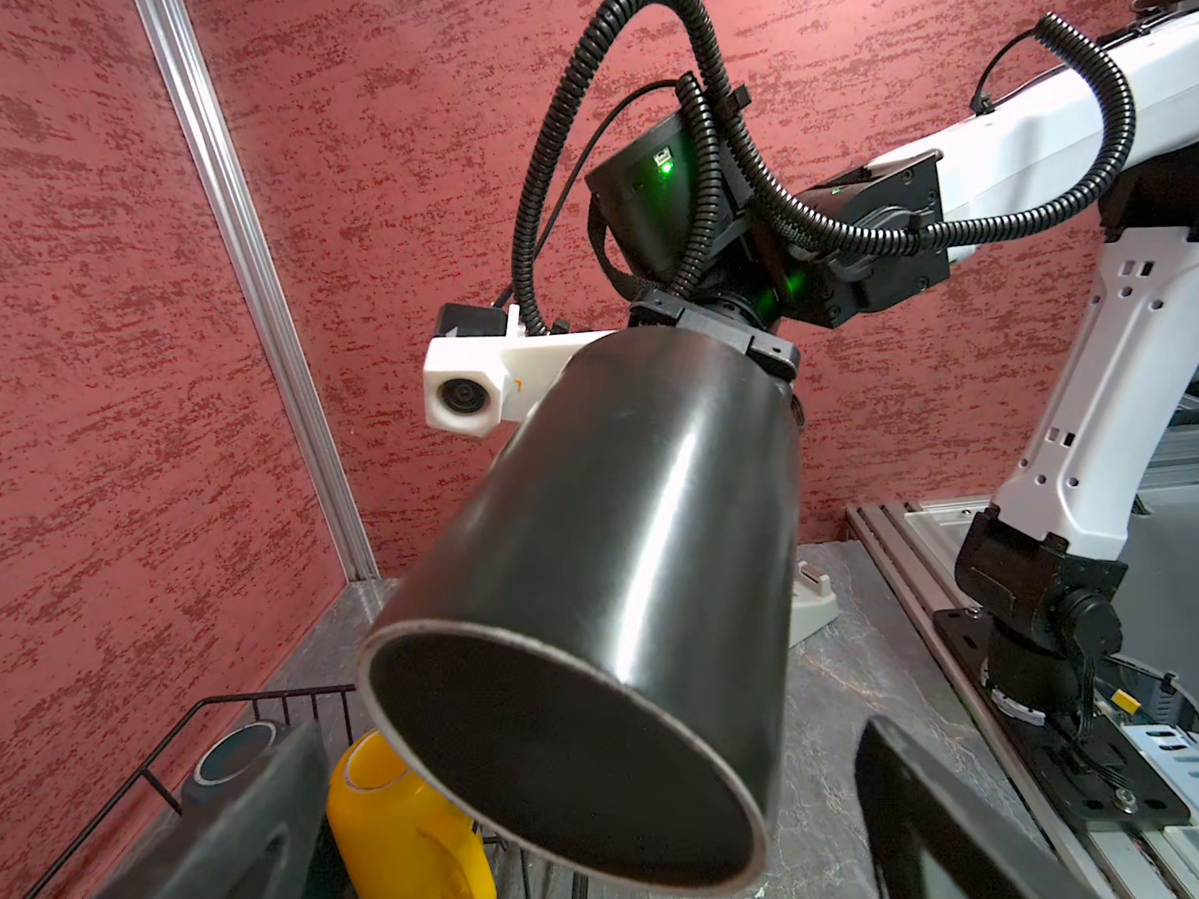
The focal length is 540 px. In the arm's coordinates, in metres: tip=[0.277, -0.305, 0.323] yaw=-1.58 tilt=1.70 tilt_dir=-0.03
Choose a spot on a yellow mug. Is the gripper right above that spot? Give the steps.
Yellow mug: pixel (413, 849)
Spot straight below the gripper: (611, 865)
Gap right in the image ≈ -0.144 m
Gap up in the image ≈ 0.153 m
Image right, in the arm's axes = (cos(yaw), sin(yaw)) = (cos(-1.58), sin(-1.58)) = (-0.009, -1.000)
Image up, in the arm's axes = (-sin(yaw), cos(yaw)) = (1.000, -0.009)
Move = gap right * image right + gap up * image up = -0.144 * (-0.009, -1.000) + 0.153 * (1.000, -0.009) = (0.154, 0.143) m
New position = tip + move = (0.277, -0.305) + (0.154, 0.143) = (0.431, -0.162) m
Distance to move = sqrt(0.154^2 + 0.143^2) = 0.210 m
Lined up (within 0.02 m)? 0.210 >= 0.02, so no
